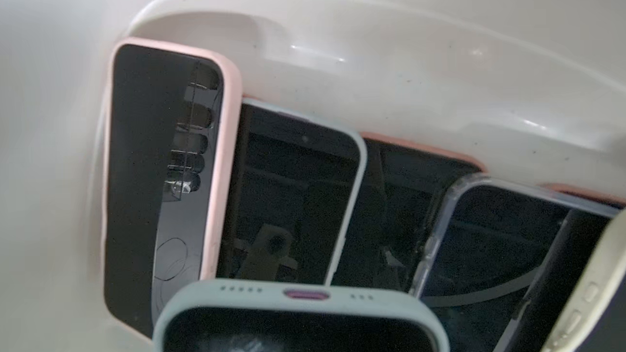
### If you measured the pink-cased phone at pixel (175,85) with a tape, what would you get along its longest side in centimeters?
About 14.7 centimeters.

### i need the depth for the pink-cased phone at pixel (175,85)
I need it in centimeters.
About 15.1 centimeters.

